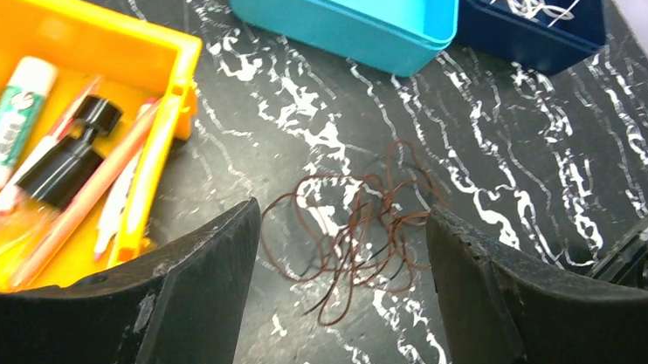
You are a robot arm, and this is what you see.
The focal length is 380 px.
- How far ahead along the tool axis is the yellow bin at 45,25 from the TCP (meters)? Just the number.
= 0.108
- Would a move to the left bring the gripper in line with the yellow bin at 45,25? (yes/no)
= yes
